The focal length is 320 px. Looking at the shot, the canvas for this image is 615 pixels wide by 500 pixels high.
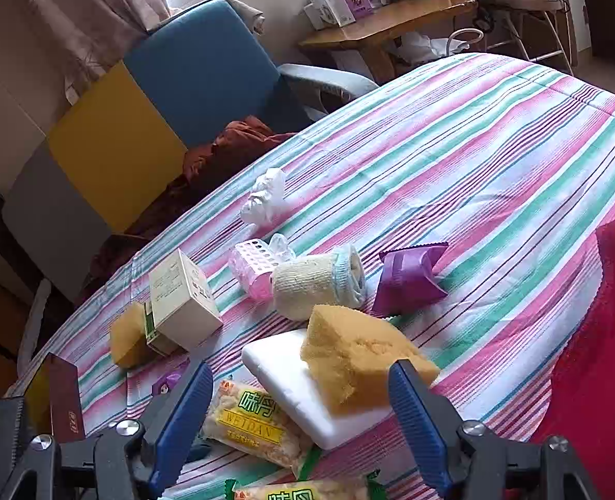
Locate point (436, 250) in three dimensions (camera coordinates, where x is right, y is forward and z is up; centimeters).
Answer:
(9.7, 22.6, 0.1)

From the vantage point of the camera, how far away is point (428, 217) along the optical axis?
0.913 ft

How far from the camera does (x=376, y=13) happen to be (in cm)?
94.6

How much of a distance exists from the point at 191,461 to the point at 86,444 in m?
0.202

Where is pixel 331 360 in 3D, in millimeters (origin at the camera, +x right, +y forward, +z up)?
(13, 163, -59)

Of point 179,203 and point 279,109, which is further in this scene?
point 279,109

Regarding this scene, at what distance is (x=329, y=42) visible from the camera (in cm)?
84.2

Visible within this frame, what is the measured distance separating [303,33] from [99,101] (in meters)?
0.833

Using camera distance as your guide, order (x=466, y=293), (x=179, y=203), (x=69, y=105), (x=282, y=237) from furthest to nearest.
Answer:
(x=69, y=105)
(x=179, y=203)
(x=282, y=237)
(x=466, y=293)

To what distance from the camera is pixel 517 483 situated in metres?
0.052

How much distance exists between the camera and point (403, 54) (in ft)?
2.818

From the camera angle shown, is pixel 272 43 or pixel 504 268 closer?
pixel 504 268

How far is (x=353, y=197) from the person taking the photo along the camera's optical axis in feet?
1.126

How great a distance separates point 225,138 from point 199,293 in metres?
0.342

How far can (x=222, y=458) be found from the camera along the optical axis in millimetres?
207

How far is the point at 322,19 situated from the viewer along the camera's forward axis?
1.022 m

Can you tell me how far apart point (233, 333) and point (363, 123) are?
13.49 inches

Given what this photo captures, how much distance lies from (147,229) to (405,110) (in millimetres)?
732

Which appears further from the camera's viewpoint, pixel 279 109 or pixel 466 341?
pixel 279 109

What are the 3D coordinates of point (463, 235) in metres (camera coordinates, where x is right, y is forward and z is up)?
(0.130, 0.244, 0.014)

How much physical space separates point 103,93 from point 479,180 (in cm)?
104.6

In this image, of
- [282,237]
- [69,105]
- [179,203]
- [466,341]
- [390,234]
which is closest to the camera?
[466,341]

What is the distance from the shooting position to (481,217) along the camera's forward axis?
0.247 m
